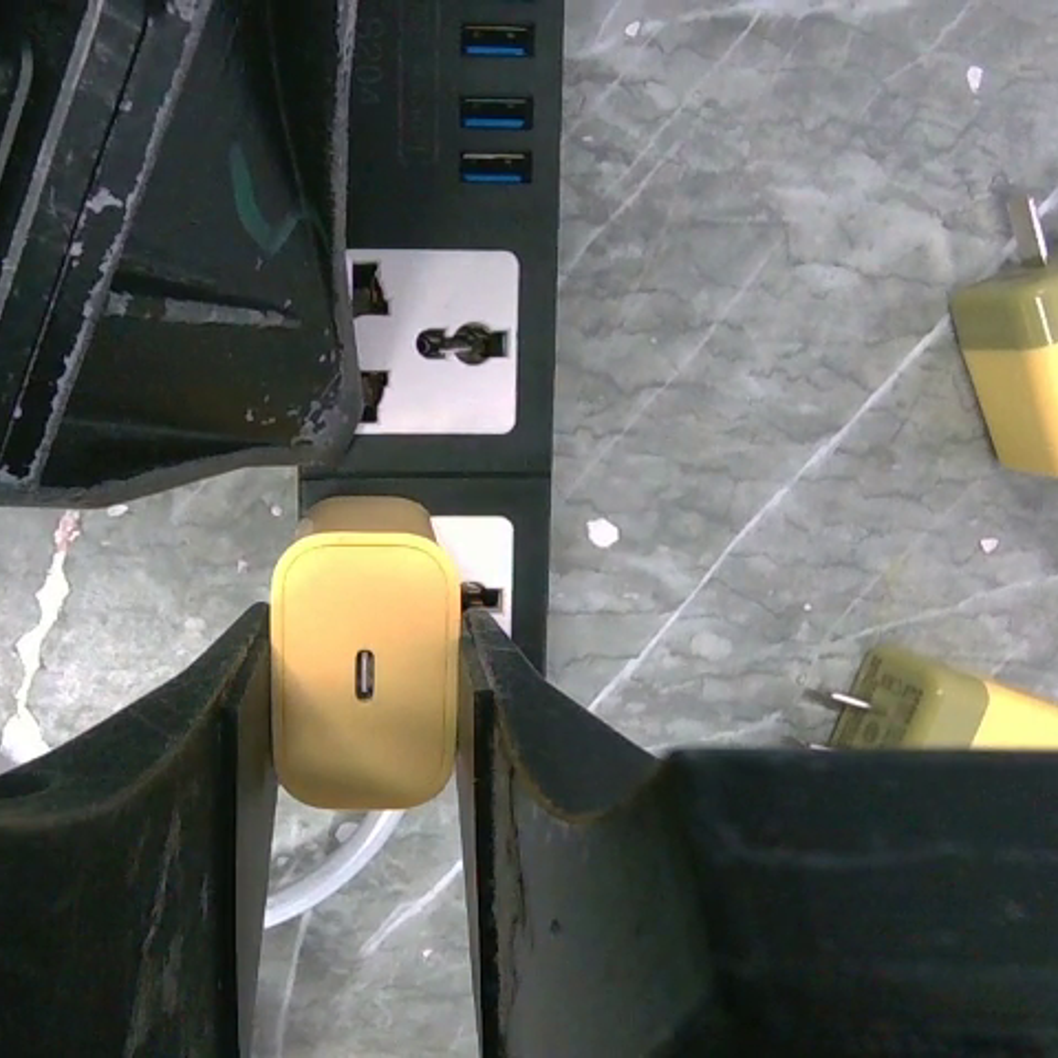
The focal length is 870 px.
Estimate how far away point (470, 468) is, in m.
0.17
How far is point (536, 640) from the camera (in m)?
0.17
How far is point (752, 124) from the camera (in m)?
0.19
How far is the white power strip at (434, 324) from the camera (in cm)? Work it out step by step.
Real span ≈ 3.3 cm
Edges: (434, 252), (434, 433)
Span in the image = 433 - 252 = 181 px
Distance from the camera = focal length · real span / span in the image = 870 · 3.3 / 181 = 15.9 cm
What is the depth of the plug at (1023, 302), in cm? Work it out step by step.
Real span ≈ 6.0 cm
Edges: (1023, 197), (1023, 470)
Span in the image = 470 - 197 = 273 px
Distance from the camera = focal length · real span / span in the image = 870 · 6.0 / 273 = 19.1 cm
